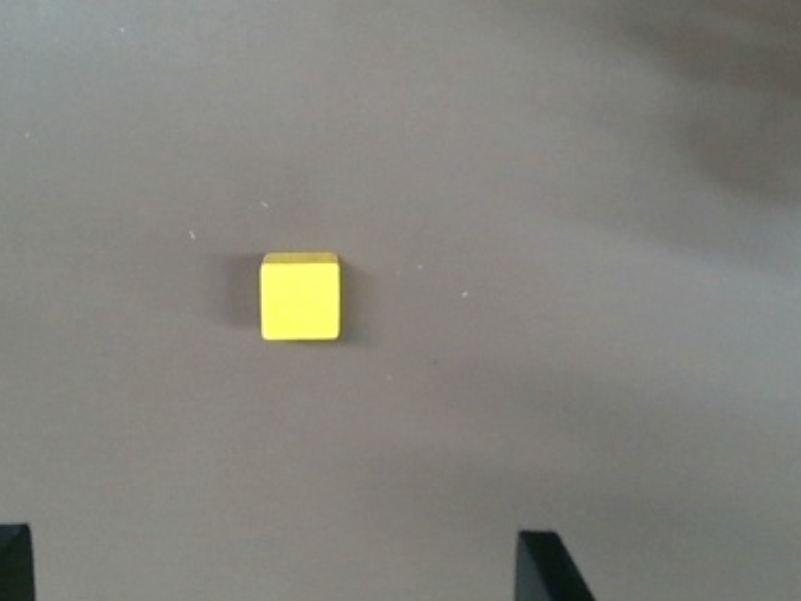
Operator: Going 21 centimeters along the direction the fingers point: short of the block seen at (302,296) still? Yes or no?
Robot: yes
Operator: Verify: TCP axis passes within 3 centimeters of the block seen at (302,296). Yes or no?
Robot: yes
